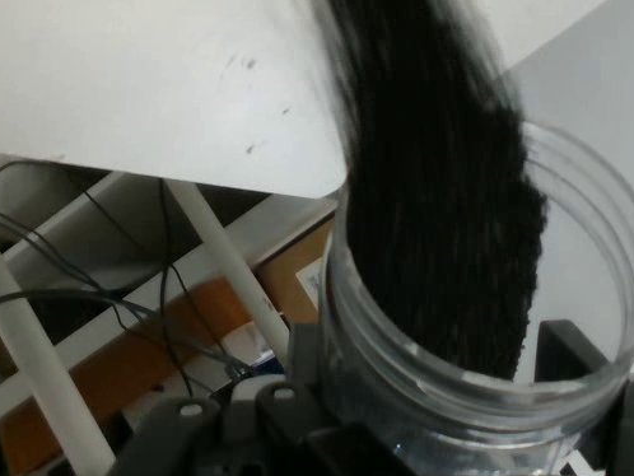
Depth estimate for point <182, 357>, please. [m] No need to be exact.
Approximately 1.28 metres.
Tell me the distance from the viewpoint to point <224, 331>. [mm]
Approximately 1251 millimetres.
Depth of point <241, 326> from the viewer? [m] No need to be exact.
Approximately 1.26 metres.
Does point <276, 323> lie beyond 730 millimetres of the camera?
Yes.
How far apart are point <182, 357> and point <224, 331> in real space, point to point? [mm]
Approximately 91 millimetres.
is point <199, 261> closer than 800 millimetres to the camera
No.
